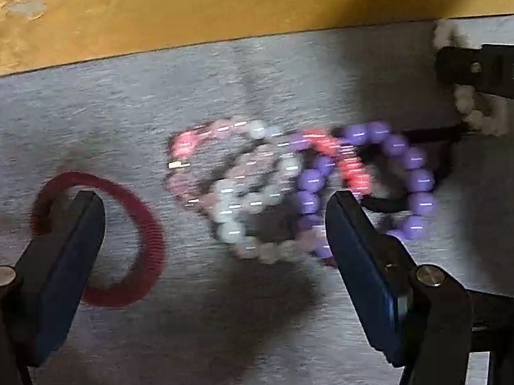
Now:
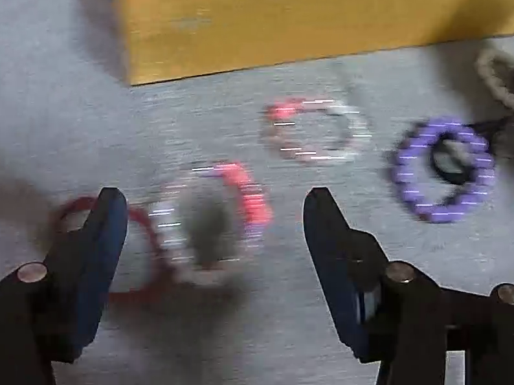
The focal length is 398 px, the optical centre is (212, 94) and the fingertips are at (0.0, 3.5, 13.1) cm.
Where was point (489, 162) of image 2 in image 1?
[426, 184]
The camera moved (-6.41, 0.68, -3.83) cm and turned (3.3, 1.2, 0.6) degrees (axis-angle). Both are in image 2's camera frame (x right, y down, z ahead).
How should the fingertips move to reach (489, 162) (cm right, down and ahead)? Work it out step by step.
Match in image 1: (426, 184)
Lens distortion: too large to triangulate
Estimated depth ≈ 17.4 cm
Right of the camera ≈ 14.9 cm
Down from the camera ≈ 3.7 cm
From the fingertips = (right, down, depth) - fingertips = (14.9, 3.7, 17.4) - (0.0, 3.5, 13.1) = (14.9, 0.2, 4.3) cm
Between the fingers? no
